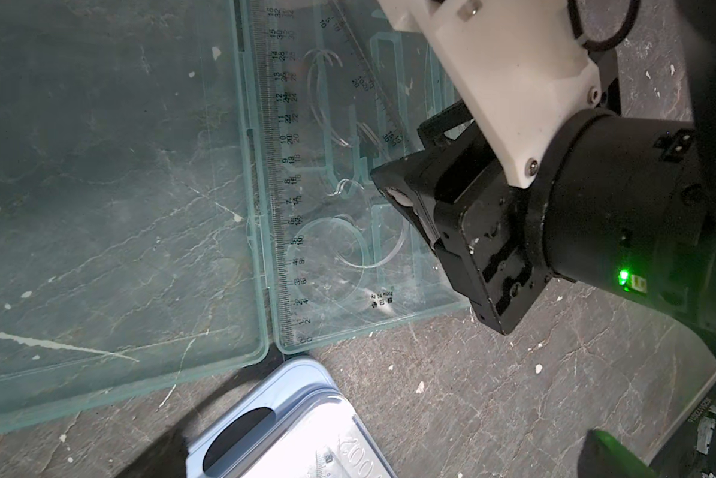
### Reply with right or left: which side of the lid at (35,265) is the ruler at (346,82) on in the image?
right

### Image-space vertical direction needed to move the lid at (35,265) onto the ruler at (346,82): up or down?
up

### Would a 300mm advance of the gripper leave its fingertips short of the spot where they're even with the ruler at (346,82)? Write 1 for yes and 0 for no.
0

